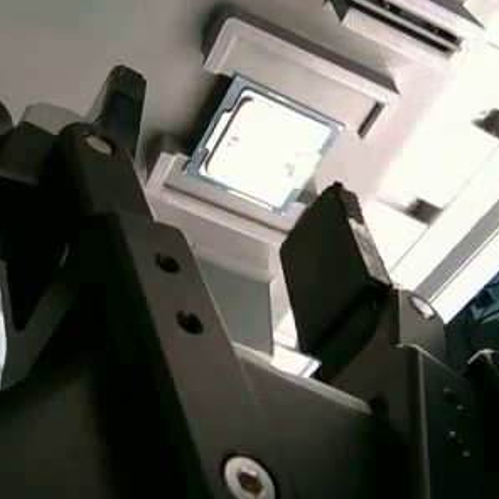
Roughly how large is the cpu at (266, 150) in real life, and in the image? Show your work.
Actual size ≈ 3.7 cm
Opposite edges: (210, 122), (312, 173)
Size in pixels = √((312 - 210)² + (173 - 122)²) = 114 px
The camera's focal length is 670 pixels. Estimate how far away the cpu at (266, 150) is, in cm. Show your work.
Distance from the camera = focal length × actual size / size in pixels = 670 × 3.7 / 114 = 21.7 cm
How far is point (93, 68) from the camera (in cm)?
20.9
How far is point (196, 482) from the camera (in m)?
0.06
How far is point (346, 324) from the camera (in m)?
0.13
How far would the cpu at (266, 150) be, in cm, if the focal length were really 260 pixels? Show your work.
Distance from the camera = focal length × actual size / size in pixels = 260 × 3.7 / 114 = 8.4 cm
